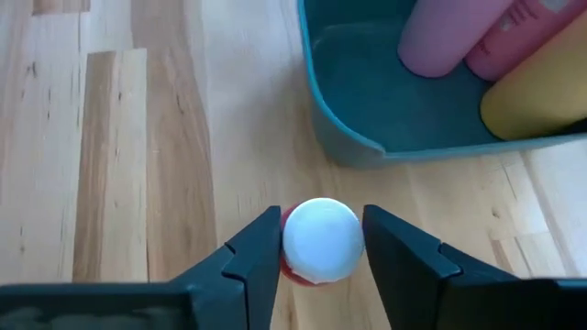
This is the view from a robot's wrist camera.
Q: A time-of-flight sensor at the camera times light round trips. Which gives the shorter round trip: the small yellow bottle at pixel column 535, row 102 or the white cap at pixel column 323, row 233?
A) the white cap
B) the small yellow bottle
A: A)
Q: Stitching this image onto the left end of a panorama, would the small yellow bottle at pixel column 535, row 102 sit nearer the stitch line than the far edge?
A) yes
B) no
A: A)
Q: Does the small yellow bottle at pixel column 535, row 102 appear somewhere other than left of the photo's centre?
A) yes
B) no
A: A)
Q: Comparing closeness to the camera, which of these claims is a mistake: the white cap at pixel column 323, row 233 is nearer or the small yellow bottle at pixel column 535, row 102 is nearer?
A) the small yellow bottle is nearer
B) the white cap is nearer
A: A)
